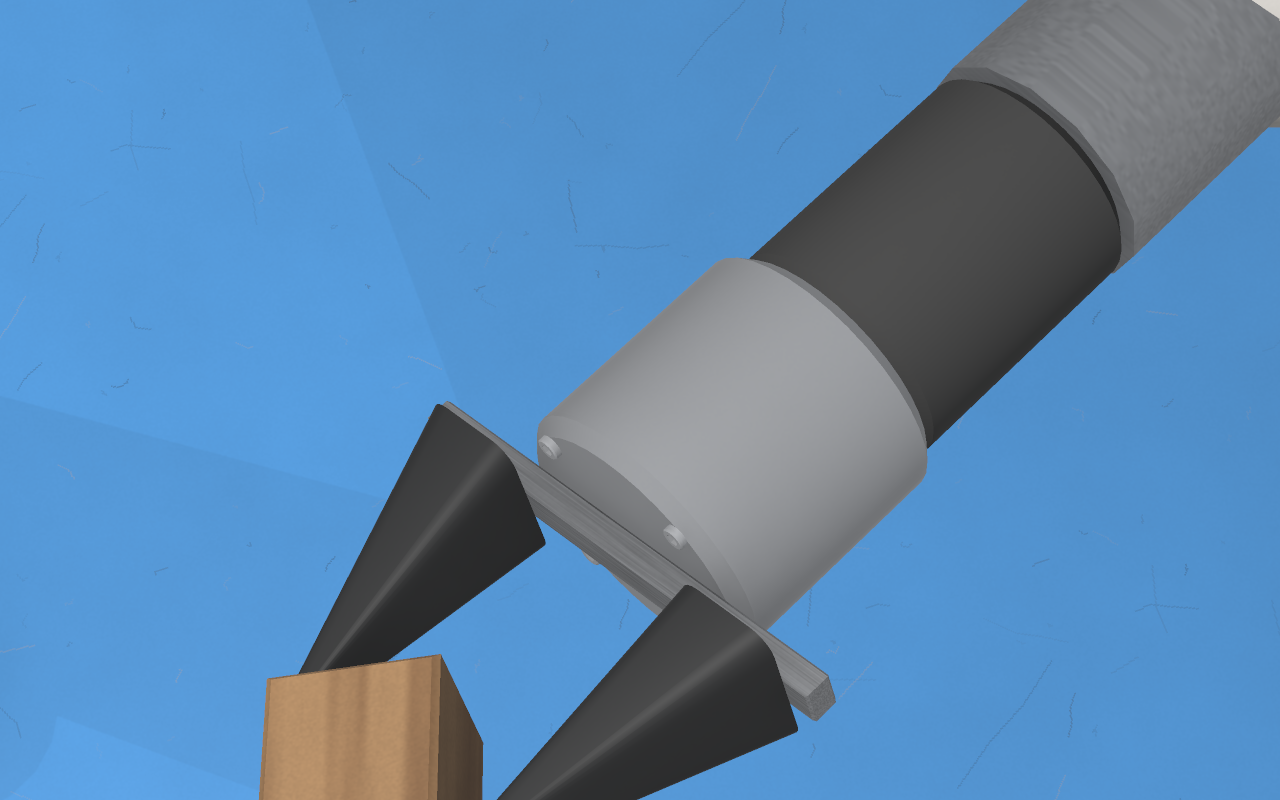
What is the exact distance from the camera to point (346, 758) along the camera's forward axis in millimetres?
569

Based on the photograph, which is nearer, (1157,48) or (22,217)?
(1157,48)

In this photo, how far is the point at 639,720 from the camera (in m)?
0.567

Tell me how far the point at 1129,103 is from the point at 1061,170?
0.065 feet

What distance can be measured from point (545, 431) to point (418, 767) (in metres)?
0.073

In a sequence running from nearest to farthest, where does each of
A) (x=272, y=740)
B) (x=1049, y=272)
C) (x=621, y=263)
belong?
(x=272, y=740)
(x=1049, y=272)
(x=621, y=263)

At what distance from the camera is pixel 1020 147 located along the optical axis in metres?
0.614

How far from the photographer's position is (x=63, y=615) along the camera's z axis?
2.394ft

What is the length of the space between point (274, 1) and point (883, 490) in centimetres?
25.8

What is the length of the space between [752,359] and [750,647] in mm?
56

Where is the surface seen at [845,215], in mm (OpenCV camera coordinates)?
(39, -35, 611)

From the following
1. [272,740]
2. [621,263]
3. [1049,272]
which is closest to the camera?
[272,740]

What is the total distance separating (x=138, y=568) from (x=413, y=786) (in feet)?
0.620

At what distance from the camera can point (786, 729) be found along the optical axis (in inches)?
23.04

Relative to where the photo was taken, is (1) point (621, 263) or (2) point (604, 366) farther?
(1) point (621, 263)

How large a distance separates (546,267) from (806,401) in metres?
0.184

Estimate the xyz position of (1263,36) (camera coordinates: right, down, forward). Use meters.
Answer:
(0.122, -0.071, 0.632)

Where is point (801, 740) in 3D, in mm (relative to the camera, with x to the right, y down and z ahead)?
(36, 76, 718)

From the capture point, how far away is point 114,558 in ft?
2.411

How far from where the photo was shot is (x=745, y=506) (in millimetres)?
583

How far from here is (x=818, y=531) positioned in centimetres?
59.3

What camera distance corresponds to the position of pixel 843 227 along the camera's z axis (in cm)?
60.9
